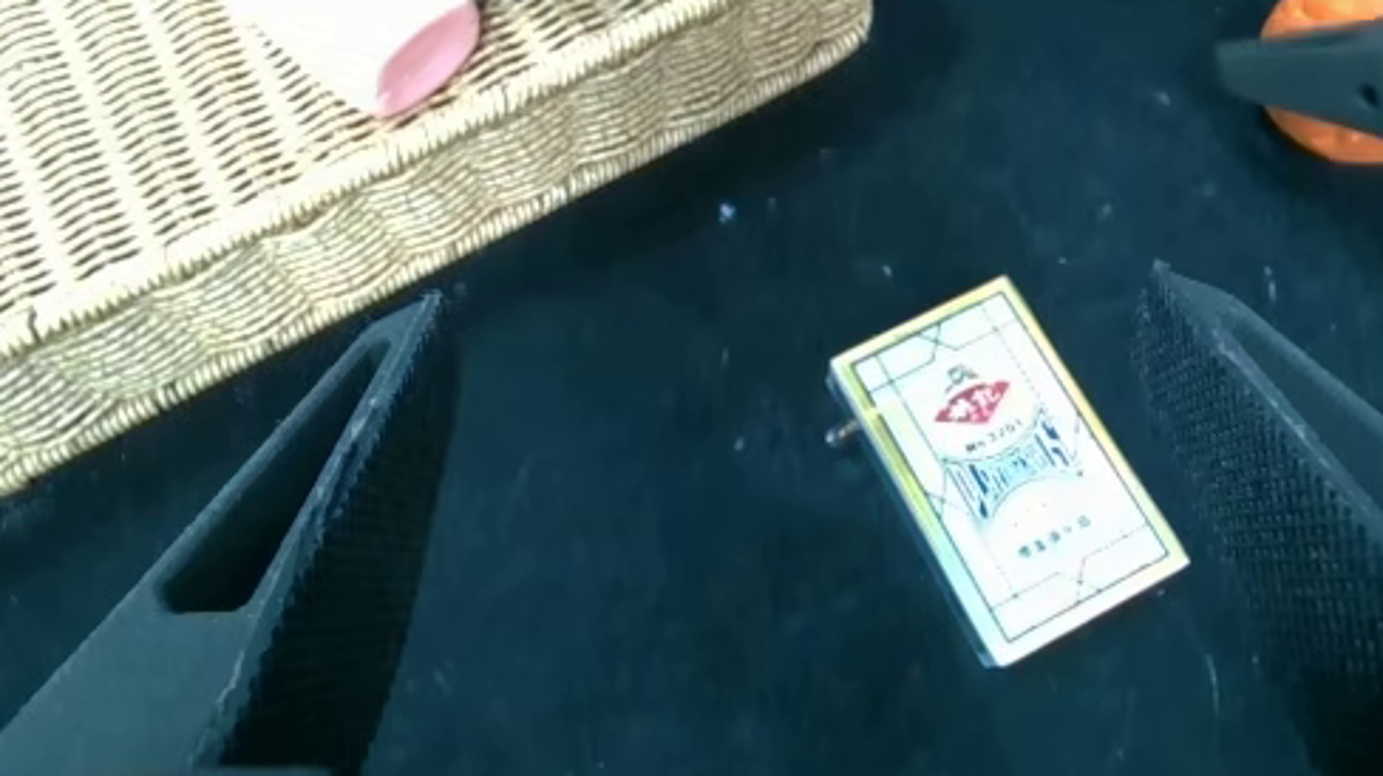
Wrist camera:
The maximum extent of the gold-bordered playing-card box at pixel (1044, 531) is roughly 9.6 centimetres.
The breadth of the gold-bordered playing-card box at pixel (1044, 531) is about 6.1 centimetres.
